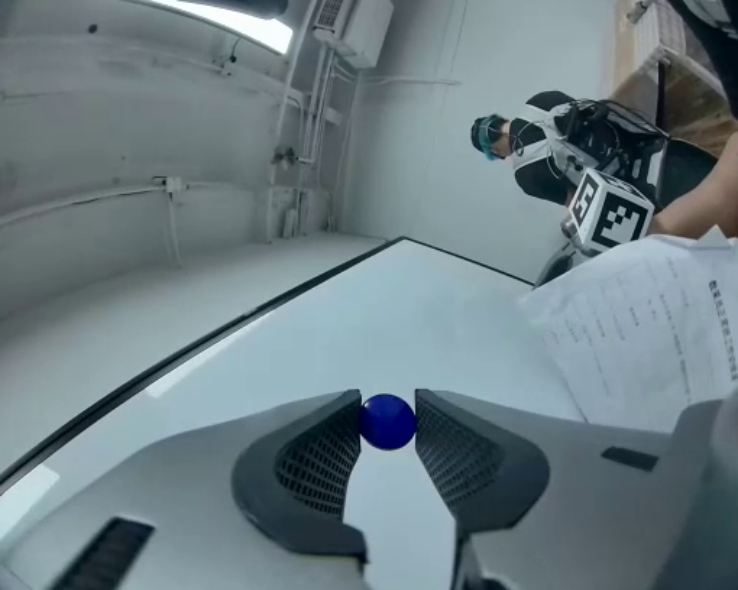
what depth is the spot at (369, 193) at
2.25 m
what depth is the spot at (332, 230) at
2.46 m
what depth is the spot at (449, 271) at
0.57 m
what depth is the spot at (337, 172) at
2.21 m
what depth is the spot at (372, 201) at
2.27 m
